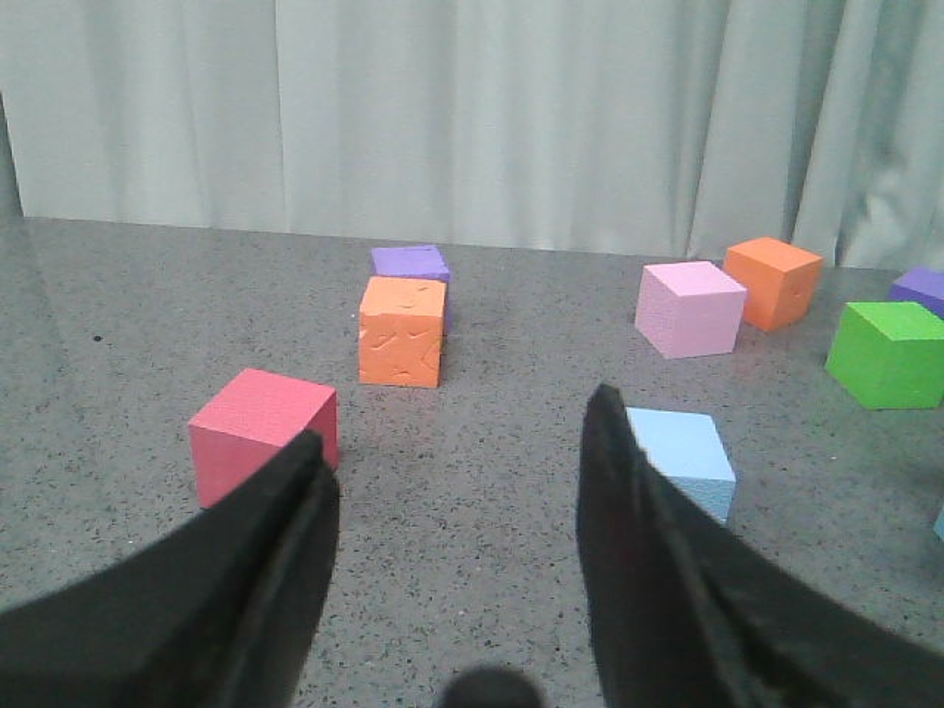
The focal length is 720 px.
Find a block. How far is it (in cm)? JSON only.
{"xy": [260, 409], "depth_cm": 40.9}
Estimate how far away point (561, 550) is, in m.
0.409
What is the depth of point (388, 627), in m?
0.360
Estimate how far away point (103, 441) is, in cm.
47.4
